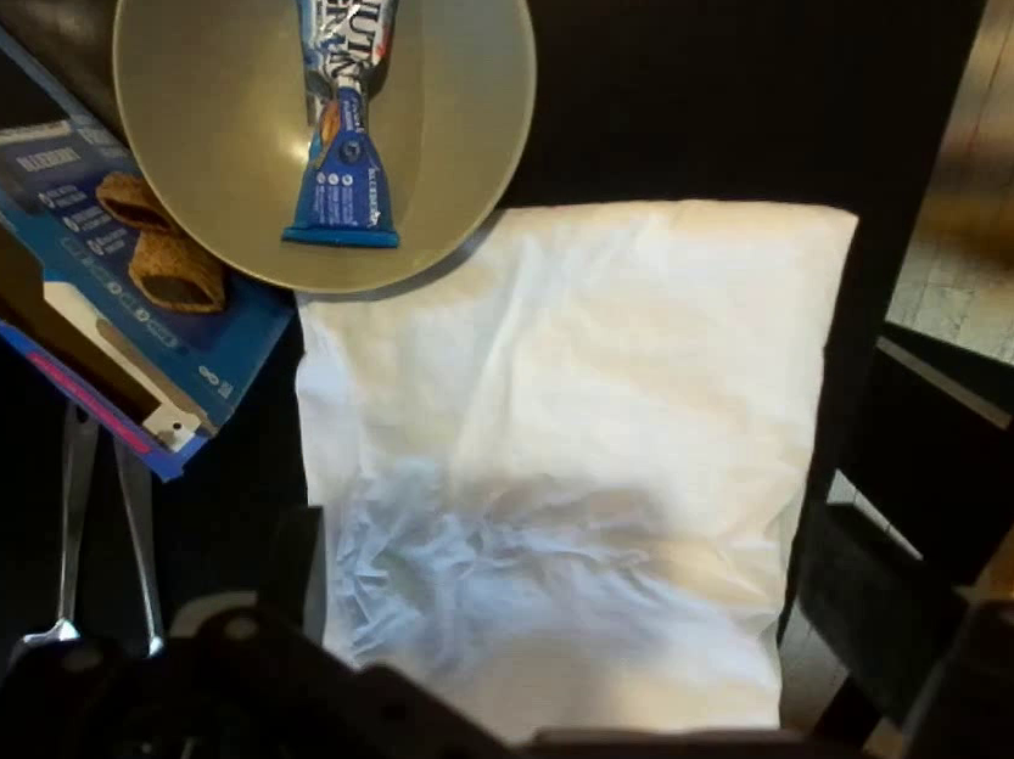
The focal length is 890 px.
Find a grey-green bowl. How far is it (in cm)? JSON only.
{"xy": [208, 57], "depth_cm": 37.8}
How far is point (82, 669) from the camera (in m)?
0.10
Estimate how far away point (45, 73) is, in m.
0.39
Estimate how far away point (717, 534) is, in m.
0.45
